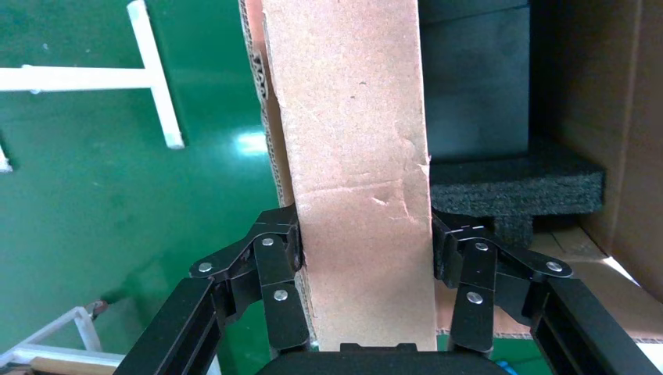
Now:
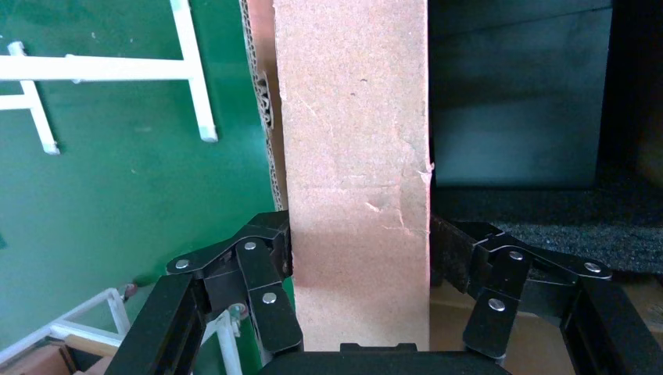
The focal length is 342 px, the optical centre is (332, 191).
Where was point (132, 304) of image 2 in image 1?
[104, 321]
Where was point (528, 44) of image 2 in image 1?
[465, 36]
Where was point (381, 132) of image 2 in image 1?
moved
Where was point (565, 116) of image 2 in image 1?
[500, 96]
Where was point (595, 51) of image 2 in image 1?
[517, 41]
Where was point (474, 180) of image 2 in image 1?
hidden
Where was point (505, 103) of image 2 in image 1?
[450, 88]
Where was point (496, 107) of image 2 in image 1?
[444, 92]
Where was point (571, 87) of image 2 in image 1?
[502, 72]
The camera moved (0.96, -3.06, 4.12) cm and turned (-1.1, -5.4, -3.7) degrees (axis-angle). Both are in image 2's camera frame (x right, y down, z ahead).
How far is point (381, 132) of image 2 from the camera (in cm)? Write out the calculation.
Same point in image 1: it moved, so can't triangulate
Depth by eye ≈ 12.6 cm
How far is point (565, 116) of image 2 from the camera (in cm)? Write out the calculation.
Same point in image 1: (500, 96)
Lens distortion: small
Corrected for the turn = (500, 96) rotated by (1.1, 5.4, 3.7) degrees = (550, 96)
Disparity in y = 96 - 116 = -20 px
Pixels from centre = 96 - 191 = -95 px
Depth = (focal length · move down - pixels from centre · move ahead) / disparity = (342 · (-3.06) - (-95) · 4.12) / (-20) = (-1046.52 - (-391.4)) / (-20) = -655.12 / (-20) = 32.8 cm
